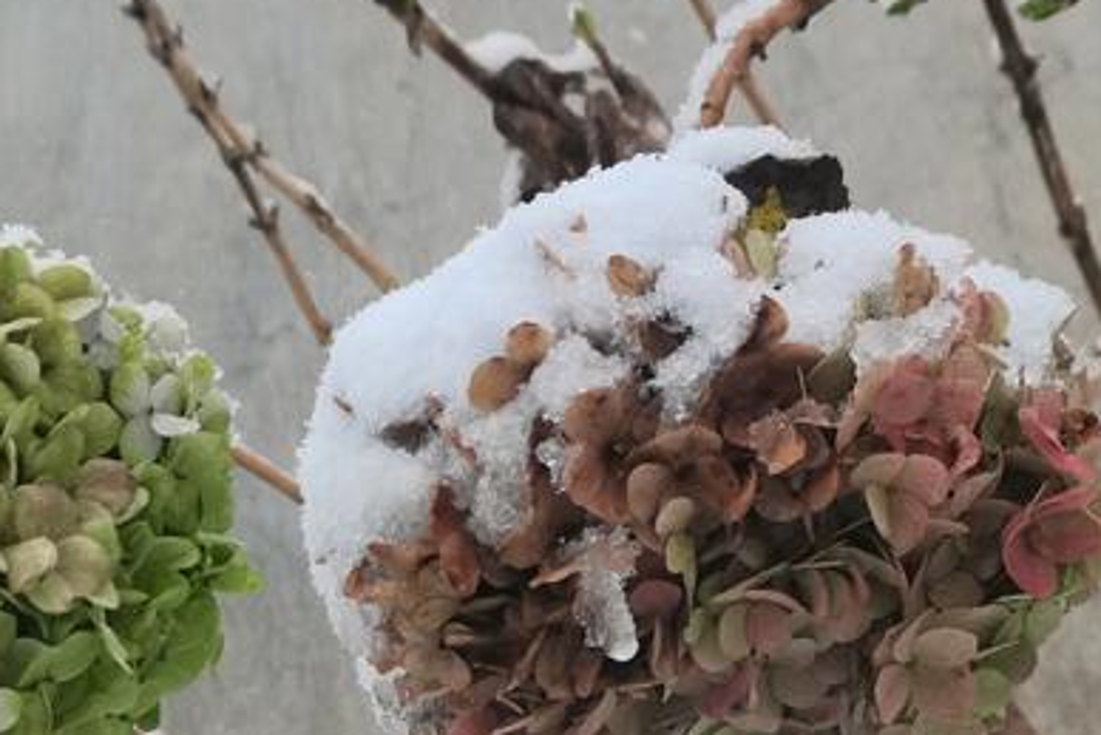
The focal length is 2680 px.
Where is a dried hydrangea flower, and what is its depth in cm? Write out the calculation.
Pixel: (702, 486)
Endpoints: (310, 520), (1099, 458)
Apparent size = sqrt((1099 - 310)**2 + (520 - 458)**2) = 791 px
Physical size ~ 12.1 cm
Depth = focal length * physical size / apparent size = 2680 * 12.1 / 791 = 41.0 cm
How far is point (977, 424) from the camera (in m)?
0.415
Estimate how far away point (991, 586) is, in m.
0.423
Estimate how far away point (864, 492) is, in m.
0.403
